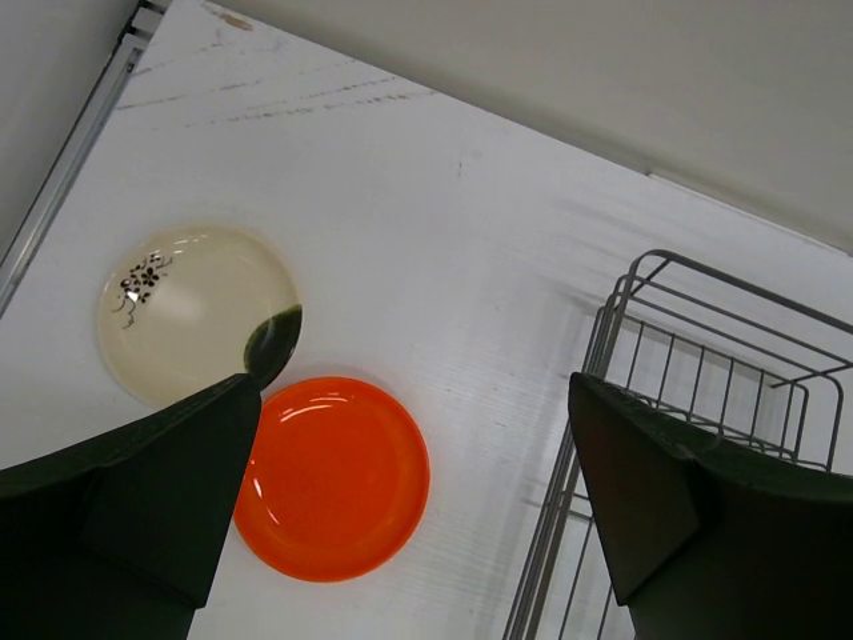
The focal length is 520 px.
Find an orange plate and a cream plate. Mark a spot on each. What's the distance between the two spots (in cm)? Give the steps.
Orange plate: at (336, 483), depth ≈ 40.4 cm
Cream plate: at (200, 307), depth ≈ 41.6 cm
Difference in the image plane ≈ 17.6 cm
Depth difference = 41.6 - 40.4 = 1.2 cm
Straight-line distance = sqrt(difference in the image plane^2 + depth difference^2) = sqrt(17.6^2 + 1.2^2) = 17.6 cm
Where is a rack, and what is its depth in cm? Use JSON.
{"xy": [753, 374], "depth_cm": 48.3}
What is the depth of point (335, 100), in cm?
46.9
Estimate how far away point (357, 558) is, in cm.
39.3
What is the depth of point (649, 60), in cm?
39.5
